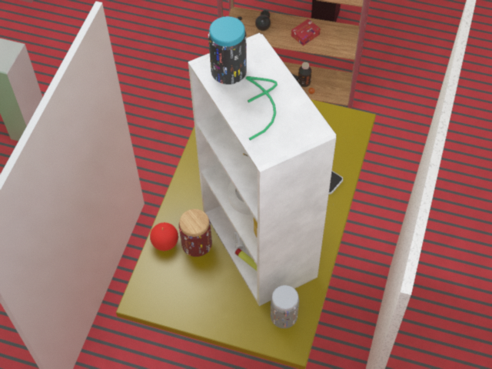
How distant is the spot at pixel x=489, y=300 from the jar at x=284, y=307 in feet? Tell me briefly.
Roughly 4.7 feet.
Range to the jar at x=284, y=307 in feet? Answer in a sentence.
It's 6.9 feet away.
How far away from the viewer does the spot at pixel x=276, y=289 sit in feet? Tell me briefly.
6.9 feet.
Is it the spot at pixel x=378, y=231 or the spot at pixel x=292, y=266 that's farther from the camera? Answer in a sentence.
That would be the spot at pixel x=378, y=231.
Report the depth difference of the spot at pixel x=237, y=268 with respect to the spot at pixel x=326, y=158. Measure in feet. Tell me briefly.
1.6 feet, approximately.
closer one? the spot at pixel x=312, y=108 / the spot at pixel x=489, y=300
Answer in a sentence.
I'd say the spot at pixel x=312, y=108.
Estimate the distance that separates the spot at pixel x=237, y=268 and the spot at pixel x=276, y=289. Measure in feet. Tell me briefly.
Just about 0.6 feet.
